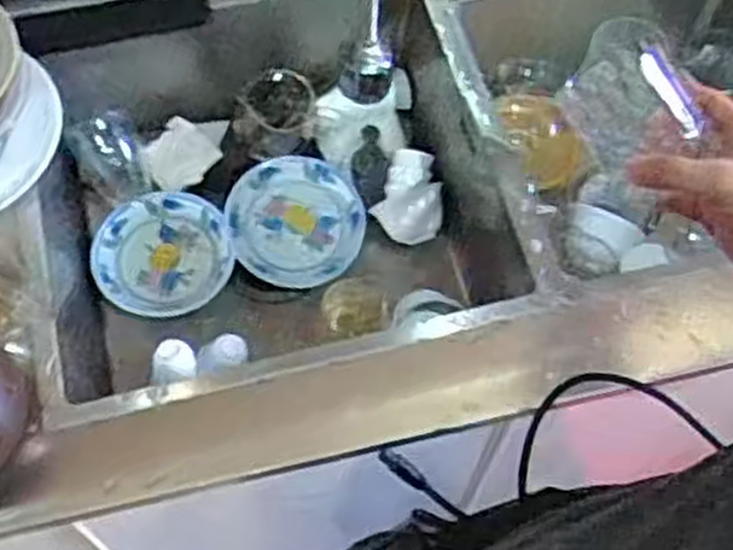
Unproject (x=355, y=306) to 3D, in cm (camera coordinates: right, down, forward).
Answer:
(-1.2, 3.4, 104.0)

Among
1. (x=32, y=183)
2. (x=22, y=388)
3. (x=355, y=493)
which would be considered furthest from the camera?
(x=355, y=493)

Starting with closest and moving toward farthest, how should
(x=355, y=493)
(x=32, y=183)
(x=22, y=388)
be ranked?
1. (x=22, y=388)
2. (x=32, y=183)
3. (x=355, y=493)

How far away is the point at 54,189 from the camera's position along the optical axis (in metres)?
1.046

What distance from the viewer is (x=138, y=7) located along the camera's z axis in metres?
1.005

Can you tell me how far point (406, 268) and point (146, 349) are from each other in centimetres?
29.6

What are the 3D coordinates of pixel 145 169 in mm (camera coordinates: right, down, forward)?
(-252, -121, 1095)

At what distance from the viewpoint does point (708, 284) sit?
2.751 ft

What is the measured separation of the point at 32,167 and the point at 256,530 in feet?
1.543

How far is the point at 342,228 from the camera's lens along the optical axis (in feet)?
3.557

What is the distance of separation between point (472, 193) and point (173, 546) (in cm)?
50.5

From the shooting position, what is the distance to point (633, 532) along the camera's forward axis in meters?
0.378

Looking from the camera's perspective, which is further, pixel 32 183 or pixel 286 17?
pixel 286 17

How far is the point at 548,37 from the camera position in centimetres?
106.6

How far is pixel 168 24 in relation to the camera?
1026mm

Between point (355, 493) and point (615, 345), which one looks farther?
point (355, 493)

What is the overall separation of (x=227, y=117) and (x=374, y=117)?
0.170 m

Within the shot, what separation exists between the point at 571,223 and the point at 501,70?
0.651 feet

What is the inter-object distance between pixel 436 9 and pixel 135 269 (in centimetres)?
43.1

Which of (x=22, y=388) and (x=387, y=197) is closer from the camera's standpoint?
(x=22, y=388)

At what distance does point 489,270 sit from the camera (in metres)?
1.075

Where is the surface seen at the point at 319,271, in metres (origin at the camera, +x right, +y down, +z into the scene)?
(-0.052, -0.004, 1.065)

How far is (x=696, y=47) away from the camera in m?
1.050
